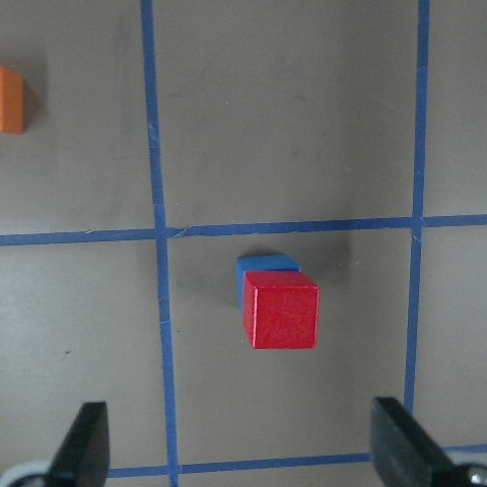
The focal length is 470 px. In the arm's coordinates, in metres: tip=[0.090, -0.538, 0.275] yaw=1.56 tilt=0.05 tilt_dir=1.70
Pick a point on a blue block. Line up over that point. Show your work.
Blue block: pixel (264, 263)
Going straight down, the gripper lands at: (202, 274)
Offset right in the image ≈ 0.053 m
Offset up in the image ≈ 0.014 m
Image right, in the arm's axes = (cos(yaw), sin(yaw)) = (cos(1.56), sin(1.56)) = (0.011, 1.000)
Image up, in the arm's axes = (-sin(yaw), cos(yaw)) = (-1.000, 0.011)
Move = offset right × image right + offset up × image up = 0.053 × (0.011, 1.000) + 0.014 × (-1.000, 0.011) = (-0.013, 0.053) m
New position = tip + move = (0.090, -0.538) + (-0.013, 0.053) = (0.077, -0.485) m
Distance to move = √((-0.013)² + 0.053²) = 0.055 m
Already lined up (within 0.02 m)? 0.055 ≥ 0.02, so no
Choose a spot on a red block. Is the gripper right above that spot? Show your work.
Red block: pixel (282, 298)
Going straight down, the gripper lands at: (202, 274)
Offset right in the image ≈ 0.054 m
Offset up in the image ≈ -0.002 m
Image right, in the arm's axes = (cos(yaw), sin(yaw)) = (cos(1.56), sin(1.56)) = (0.011, 1.000)
Image up, in the arm's axes = (-sin(yaw), cos(yaw)) = (-1.000, 0.011)
Move = offset right × image right + offset up × image up = 0.054 × (0.011, 1.000) + (-0.002) × (-1.000, 0.011) = (0.003, 0.054) m
New position = tip + move = (0.090, -0.538) + (0.003, 0.054) = (0.093, -0.484) m
Distance to move = √(0.003² + 0.054²) = 0.054 m
Lined up (within 0.02 m)? 0.054 ≥ 0.02, so no
